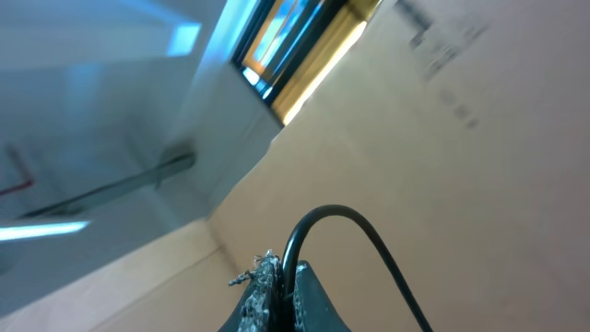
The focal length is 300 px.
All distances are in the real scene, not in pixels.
The distance from the spot at pixel [508, 192] to the spot at pixel [299, 274] is 0.504 m.
The spot at pixel [386, 285] and the spot at pixel [225, 98] are 3.246 m apart.
The spot at pixel [141, 186] is at a depth of 4.087 m.
The distance from the spot at pixel [139, 113] to the spot at pixel [315, 146] is 3.798 m.
Of the spot at pixel [139, 113] and the spot at pixel [315, 146], the shallower in depth is the spot at pixel [315, 146].
Along the camera's viewing axis, the spot at pixel [225, 98] is 3.561 m out.
